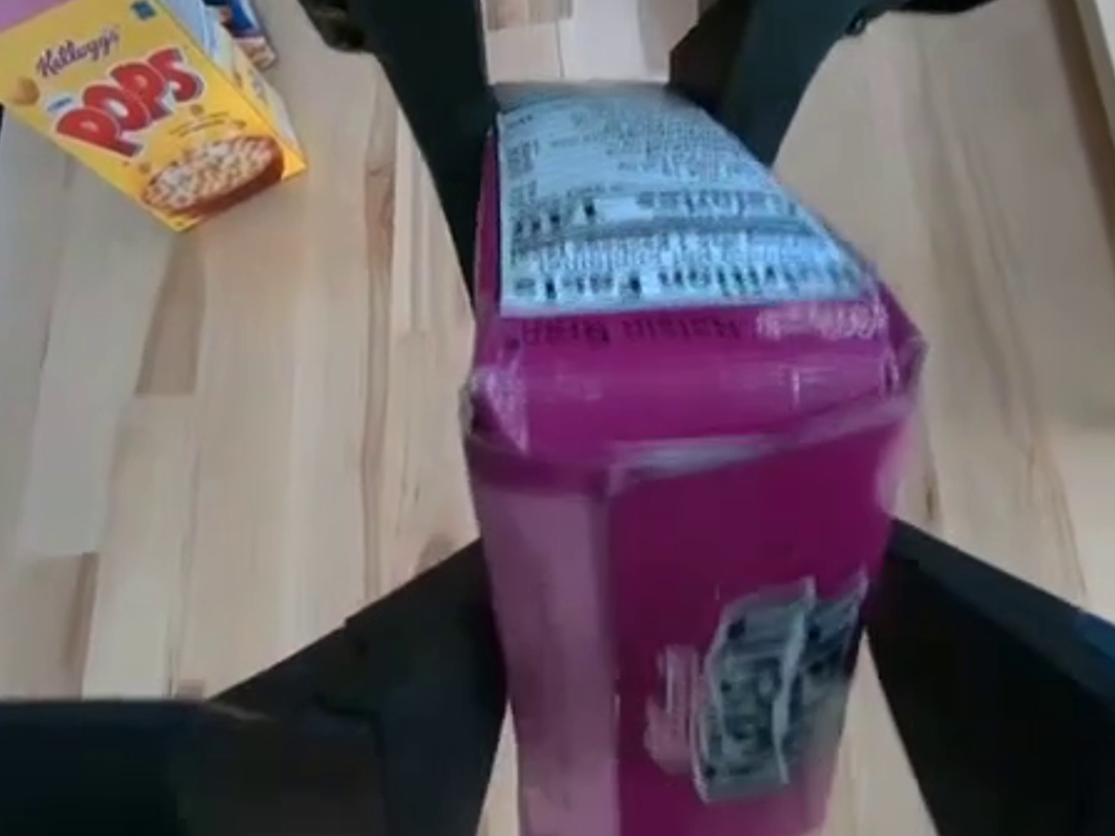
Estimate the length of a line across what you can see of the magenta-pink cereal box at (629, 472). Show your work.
Actual size ≈ 3.6 cm
Opposite edges: (468, 461), (893, 491)
Size in the image = √((893 - 468)² + (491 - 461)²) = 426 px
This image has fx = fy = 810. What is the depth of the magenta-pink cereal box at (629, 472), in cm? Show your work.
Depth = focal length · actual size / size in the image = 810 · 3.6 / 426 = 6.8 cm
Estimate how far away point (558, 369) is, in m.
0.063
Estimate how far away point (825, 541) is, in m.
0.070
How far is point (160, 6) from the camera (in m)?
0.292
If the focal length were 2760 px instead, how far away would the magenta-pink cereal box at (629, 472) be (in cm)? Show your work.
Depth = focal length · actual size / size in the image = 2760 · 3.6 / 426 = 23.3 cm
